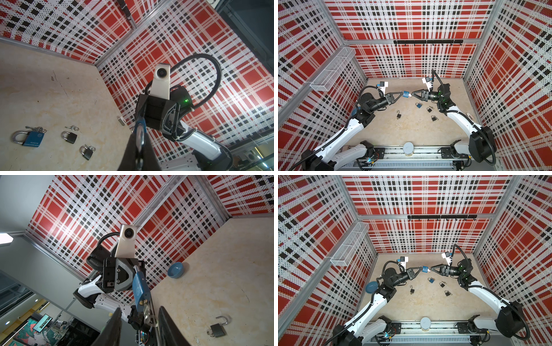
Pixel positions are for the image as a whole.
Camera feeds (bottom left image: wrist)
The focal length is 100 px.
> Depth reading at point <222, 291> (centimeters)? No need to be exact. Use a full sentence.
The estimated depth of point <222, 291> from the camera is 38 centimeters.
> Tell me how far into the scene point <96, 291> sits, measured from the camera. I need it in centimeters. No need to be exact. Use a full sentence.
Seen from the camera, point <96, 291> lies at a depth of 40 centimeters.
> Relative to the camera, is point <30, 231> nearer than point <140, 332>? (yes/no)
No.
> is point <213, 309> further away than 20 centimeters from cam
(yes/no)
Yes.
